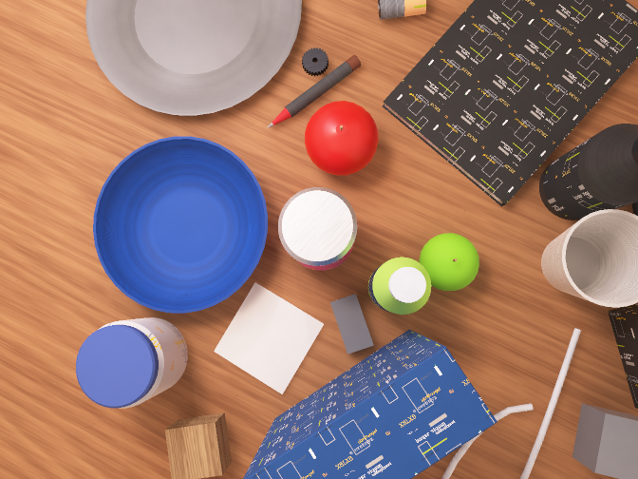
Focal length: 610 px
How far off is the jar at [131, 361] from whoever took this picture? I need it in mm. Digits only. 550
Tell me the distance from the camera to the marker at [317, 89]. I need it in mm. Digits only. 673
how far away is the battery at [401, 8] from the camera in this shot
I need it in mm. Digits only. 669
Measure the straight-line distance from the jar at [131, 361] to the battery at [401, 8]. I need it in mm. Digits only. 465
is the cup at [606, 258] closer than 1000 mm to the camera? Yes
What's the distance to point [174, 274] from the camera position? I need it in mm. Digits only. 668
